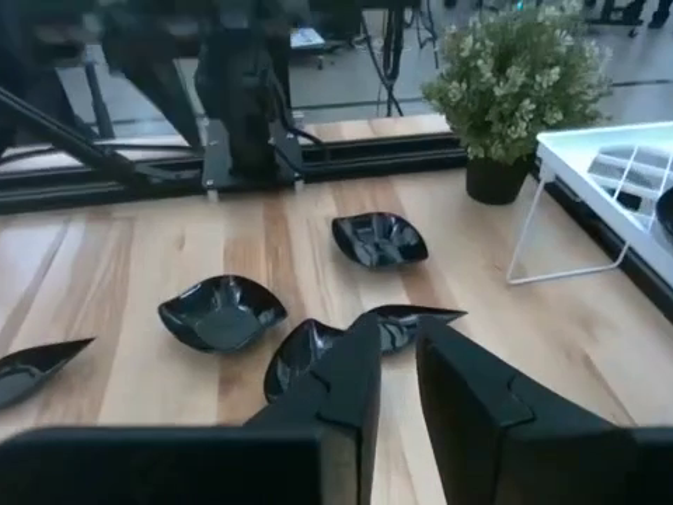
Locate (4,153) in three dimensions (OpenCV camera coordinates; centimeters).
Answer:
(-41.8, -12.5, 58.4)

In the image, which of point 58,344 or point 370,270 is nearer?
point 58,344

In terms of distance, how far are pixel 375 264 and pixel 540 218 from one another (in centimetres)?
22.5

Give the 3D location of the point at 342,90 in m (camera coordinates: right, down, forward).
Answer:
(0.046, -1.080, 3.026)

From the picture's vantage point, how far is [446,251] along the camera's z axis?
1.577 feet

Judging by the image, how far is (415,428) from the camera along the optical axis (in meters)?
0.33

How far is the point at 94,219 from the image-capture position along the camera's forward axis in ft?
1.75

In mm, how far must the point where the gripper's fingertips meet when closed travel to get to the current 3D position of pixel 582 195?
257

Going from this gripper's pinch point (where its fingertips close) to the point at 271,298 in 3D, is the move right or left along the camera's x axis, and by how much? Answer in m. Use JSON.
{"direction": "left", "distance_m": 0.071}

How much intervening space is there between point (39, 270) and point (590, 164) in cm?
51.5

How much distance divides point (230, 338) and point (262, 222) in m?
0.18

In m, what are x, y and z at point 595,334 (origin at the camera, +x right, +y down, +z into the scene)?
(0.229, 0.073, 0.390)

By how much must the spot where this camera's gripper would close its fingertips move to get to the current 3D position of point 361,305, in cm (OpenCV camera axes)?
(0.9, 3.0, 31.5)

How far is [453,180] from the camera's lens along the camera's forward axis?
58.9 centimetres

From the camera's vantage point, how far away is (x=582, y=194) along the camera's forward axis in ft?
1.00

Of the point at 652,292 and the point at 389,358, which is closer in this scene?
the point at 389,358

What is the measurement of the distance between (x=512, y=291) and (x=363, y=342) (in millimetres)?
384

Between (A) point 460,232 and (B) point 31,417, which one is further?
(A) point 460,232

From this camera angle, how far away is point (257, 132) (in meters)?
0.55

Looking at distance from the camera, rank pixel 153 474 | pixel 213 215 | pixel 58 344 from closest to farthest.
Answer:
1. pixel 153 474
2. pixel 58 344
3. pixel 213 215

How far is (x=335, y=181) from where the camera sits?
1.935 feet

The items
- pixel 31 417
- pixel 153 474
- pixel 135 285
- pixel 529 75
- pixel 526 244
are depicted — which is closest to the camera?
pixel 153 474

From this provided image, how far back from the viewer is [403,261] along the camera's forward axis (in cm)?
44.3

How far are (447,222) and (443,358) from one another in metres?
0.46

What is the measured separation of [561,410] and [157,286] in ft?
1.43

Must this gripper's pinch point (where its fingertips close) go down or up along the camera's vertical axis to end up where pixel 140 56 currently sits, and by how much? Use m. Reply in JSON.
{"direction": "up", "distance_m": 0.165}

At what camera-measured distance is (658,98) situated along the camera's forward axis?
9.090ft
